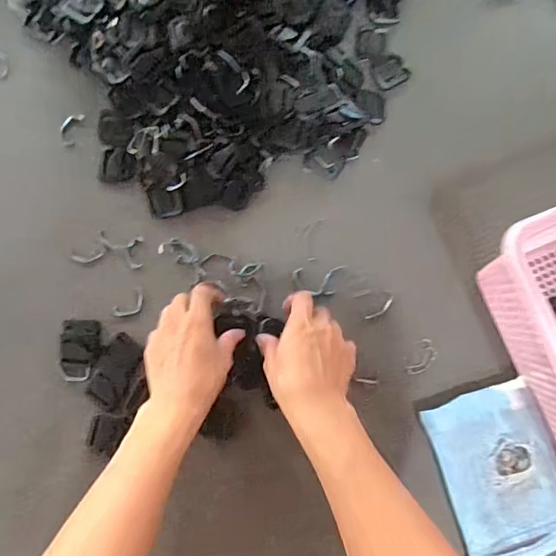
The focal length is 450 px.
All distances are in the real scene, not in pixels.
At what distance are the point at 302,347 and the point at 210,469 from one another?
0.211 m

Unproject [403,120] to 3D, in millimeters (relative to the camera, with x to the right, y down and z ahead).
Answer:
(137, -172, 489)

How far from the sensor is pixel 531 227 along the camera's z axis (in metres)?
0.355

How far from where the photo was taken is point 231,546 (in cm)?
46.7

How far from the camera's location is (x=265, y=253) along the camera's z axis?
0.466 meters

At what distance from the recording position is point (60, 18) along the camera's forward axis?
1.545ft

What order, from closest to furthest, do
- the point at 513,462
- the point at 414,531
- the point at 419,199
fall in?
the point at 414,531, the point at 513,462, the point at 419,199

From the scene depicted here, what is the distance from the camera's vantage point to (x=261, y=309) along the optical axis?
1.490ft

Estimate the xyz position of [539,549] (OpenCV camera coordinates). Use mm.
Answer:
(246, 256, 420)

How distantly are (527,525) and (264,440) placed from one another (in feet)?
0.875

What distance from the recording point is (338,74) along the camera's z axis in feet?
1.603

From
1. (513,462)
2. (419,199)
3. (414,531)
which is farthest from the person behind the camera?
(419,199)

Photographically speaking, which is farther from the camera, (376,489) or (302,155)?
(302,155)

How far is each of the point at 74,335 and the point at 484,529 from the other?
434 mm

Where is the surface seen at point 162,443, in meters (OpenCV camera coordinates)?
(-0.082, 0.118, 0.317)

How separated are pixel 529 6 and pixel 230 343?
51.3cm

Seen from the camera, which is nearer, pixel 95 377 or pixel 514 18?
pixel 95 377

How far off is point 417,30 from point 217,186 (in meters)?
0.297

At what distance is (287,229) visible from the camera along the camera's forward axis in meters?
0.471

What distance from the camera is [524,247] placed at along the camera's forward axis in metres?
0.360

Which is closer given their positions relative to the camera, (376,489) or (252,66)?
(376,489)

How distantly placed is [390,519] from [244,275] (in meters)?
0.261

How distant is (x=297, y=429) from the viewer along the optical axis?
332 millimetres
